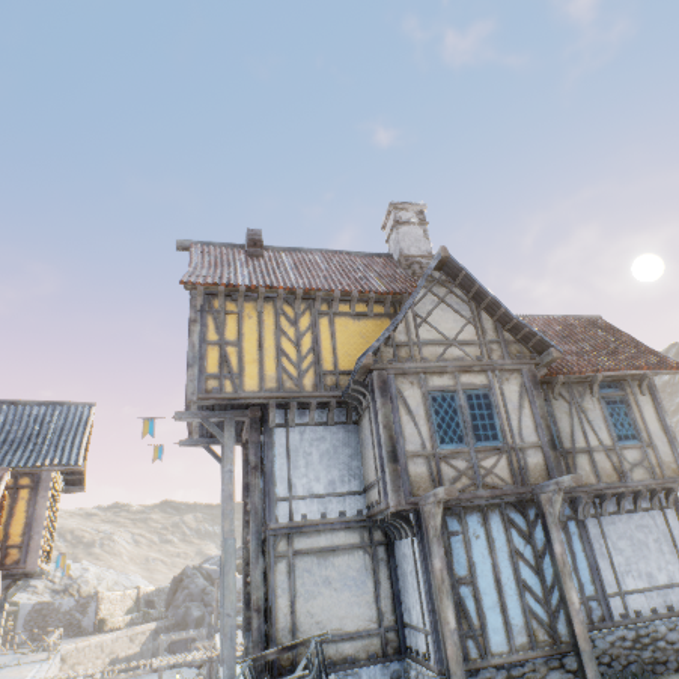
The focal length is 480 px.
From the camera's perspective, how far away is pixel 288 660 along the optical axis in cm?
1034

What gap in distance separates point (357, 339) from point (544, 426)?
5.27m

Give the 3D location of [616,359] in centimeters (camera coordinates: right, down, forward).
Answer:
(814, 57, 1377)

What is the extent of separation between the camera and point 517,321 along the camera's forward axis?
1174 cm

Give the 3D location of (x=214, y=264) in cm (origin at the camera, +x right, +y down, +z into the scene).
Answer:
(-369, -225, 1452)

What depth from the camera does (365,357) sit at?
10608 mm

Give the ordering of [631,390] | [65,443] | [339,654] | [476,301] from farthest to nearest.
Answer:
[65,443], [631,390], [476,301], [339,654]

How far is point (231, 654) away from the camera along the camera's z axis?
33.9 ft

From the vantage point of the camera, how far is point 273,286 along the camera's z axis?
1298cm

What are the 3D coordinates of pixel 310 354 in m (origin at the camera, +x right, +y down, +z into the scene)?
(-0.73, 0.40, 12.86)

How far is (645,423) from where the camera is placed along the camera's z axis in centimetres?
1291

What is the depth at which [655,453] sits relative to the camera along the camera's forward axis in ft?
41.2

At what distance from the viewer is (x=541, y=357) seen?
1180cm

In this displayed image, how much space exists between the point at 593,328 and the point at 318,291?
374 inches

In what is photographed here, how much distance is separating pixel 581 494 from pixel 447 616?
5.27m

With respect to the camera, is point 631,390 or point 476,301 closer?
point 476,301

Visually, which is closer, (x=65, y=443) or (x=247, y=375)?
(x=247, y=375)

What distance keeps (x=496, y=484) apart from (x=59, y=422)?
1616 centimetres

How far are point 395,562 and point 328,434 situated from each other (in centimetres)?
346

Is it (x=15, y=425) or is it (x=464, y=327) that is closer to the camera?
(x=464, y=327)

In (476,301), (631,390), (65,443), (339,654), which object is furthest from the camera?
(65,443)

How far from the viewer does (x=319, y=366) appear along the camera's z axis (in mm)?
12725

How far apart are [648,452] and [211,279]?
12532mm
